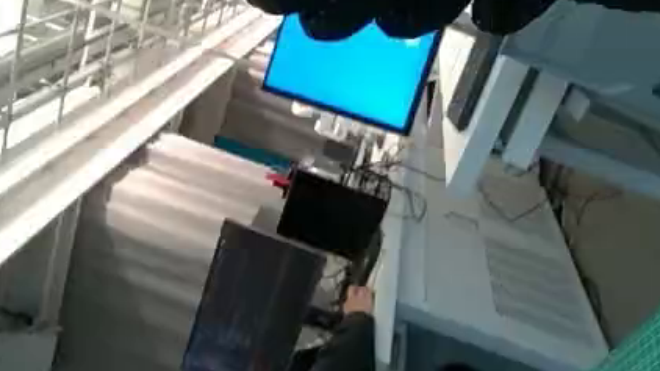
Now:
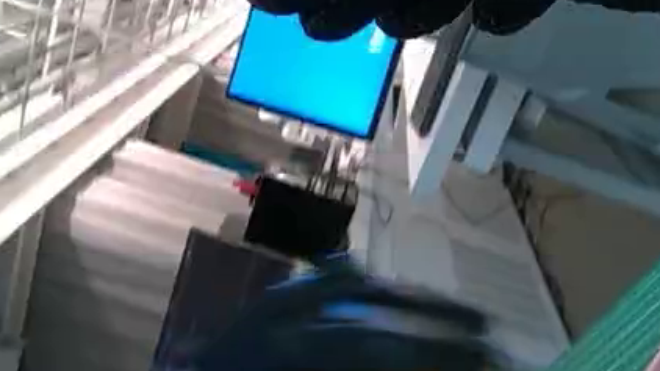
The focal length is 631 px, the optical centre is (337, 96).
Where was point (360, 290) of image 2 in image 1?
moved
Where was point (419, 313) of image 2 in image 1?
moved
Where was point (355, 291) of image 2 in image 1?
moved
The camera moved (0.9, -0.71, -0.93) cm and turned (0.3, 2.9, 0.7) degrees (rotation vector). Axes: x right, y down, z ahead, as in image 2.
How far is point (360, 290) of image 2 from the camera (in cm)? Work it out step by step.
Same point in image 1: it moved, so can't triangulate
Estimated depth ≈ 18.3 cm
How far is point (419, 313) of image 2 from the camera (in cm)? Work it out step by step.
Same point in image 1: it moved, so can't triangulate
Estimated depth ≈ 17.5 cm
